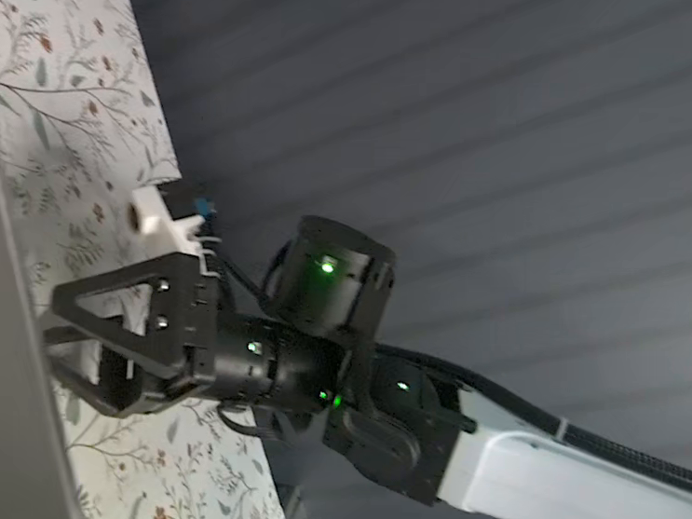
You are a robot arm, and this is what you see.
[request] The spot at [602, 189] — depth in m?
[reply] Roughly 0.742 meters.
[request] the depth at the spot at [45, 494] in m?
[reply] Roughly 0.077 meters.
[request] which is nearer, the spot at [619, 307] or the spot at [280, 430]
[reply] The spot at [280, 430].
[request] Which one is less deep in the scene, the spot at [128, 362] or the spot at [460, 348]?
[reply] The spot at [128, 362].
